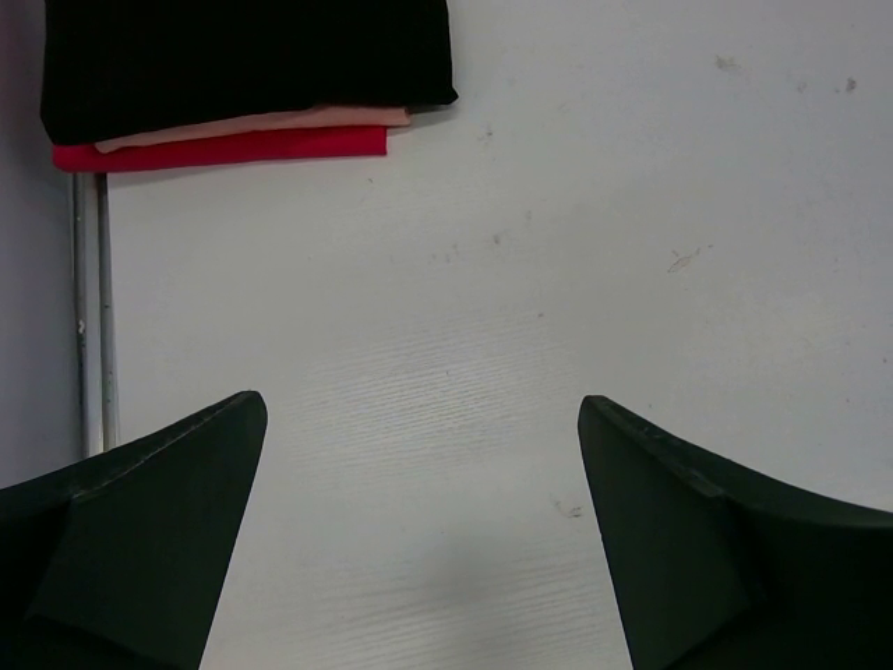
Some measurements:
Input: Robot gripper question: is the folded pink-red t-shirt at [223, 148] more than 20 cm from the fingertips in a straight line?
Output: Yes
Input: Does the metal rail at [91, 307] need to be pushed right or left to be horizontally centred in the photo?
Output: right
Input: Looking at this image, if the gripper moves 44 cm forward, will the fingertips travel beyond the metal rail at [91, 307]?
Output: Yes
